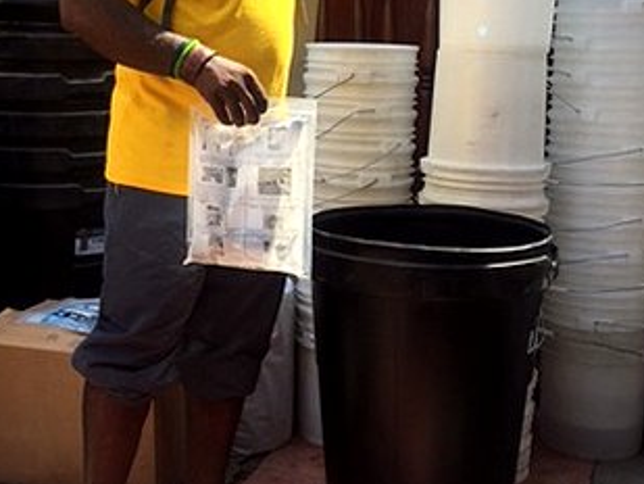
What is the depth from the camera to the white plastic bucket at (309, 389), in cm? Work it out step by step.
Opposite edges: (304, 345), (311, 444)
Physical size across the view ≈ 30.7 cm
Size in the image = √((311 − 304)² + (444 − 345)²) = 99 px
Focal length ≈ 1100 px
Distance from the camera = focal length × physical size ÷ size in the image = 1100 × 30.7 ÷ 99 = 341.1 cm
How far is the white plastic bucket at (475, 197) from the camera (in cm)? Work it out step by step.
Opposite edges: (418, 196), (547, 204)
Physical size across the view ≈ 36.1 cm
Size in the image = √((547 − 418)² + (204 − 196)²) = 129 px
Distance from the camera = focal length × physical size ÷ size in the image = 1100 × 36.1 ÷ 129 = 307.8 cm
